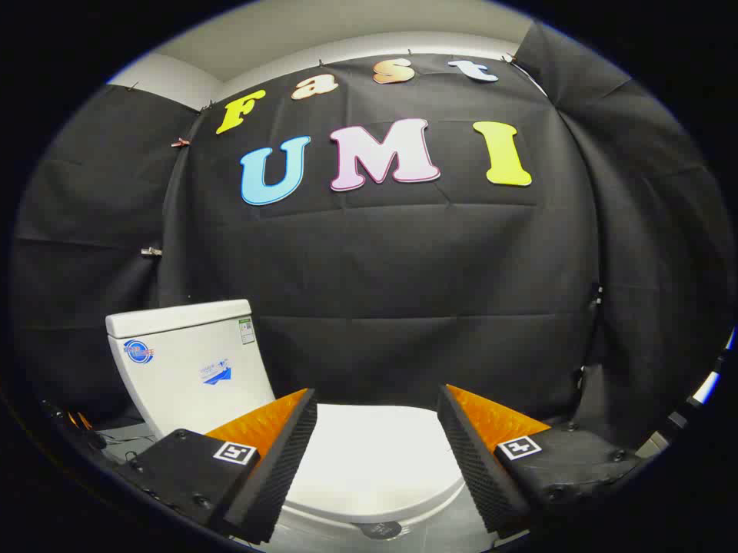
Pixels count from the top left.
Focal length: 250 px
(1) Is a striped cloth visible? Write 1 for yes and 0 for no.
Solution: 0
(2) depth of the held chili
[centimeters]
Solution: Not in frame.
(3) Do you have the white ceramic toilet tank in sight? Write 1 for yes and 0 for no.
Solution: 1
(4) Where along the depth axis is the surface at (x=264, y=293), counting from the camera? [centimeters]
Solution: 86.3 cm.
